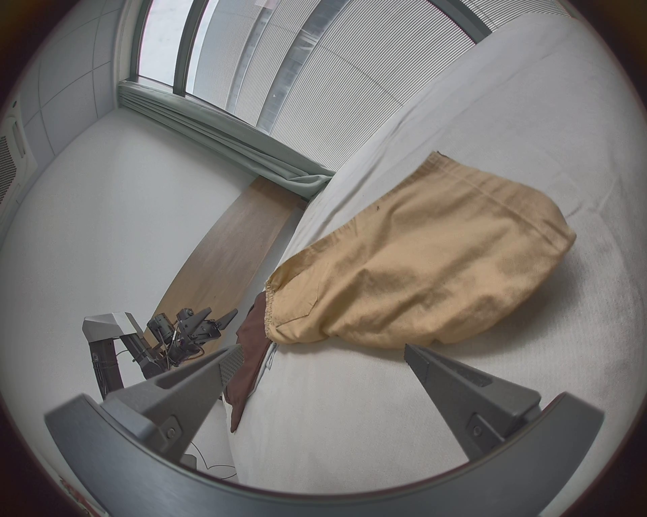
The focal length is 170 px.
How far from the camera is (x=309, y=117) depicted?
2.948 feet

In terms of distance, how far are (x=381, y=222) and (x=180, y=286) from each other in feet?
3.39

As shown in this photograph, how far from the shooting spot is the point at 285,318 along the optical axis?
311 mm

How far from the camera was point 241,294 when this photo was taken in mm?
918

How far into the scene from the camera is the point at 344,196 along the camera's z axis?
57.1 cm

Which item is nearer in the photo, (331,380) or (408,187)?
(331,380)

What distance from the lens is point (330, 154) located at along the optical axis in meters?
1.08

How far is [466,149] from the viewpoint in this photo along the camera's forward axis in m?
0.17

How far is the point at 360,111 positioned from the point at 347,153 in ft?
0.94

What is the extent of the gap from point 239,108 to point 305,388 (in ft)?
5.23

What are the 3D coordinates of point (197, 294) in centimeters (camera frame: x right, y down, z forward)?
(-67.3, 19.0, 80.7)

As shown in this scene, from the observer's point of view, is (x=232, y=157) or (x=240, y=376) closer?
(x=240, y=376)

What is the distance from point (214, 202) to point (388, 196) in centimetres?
118.7

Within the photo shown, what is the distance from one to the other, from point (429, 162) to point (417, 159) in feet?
0.24

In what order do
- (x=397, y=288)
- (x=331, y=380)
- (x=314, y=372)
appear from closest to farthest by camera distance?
(x=397, y=288) → (x=331, y=380) → (x=314, y=372)

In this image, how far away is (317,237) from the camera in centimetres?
57.1

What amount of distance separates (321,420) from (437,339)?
0.546 feet

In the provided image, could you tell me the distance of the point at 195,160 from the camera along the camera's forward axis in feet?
3.45

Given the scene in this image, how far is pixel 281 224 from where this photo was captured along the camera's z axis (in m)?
1.22

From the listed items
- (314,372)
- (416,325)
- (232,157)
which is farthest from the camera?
(232,157)

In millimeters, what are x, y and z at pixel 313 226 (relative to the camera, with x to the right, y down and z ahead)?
(-37, -143, 738)

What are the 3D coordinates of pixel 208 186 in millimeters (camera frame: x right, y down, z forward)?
(-814, -521, 1057)

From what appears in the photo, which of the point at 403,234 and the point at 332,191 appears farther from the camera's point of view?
the point at 332,191
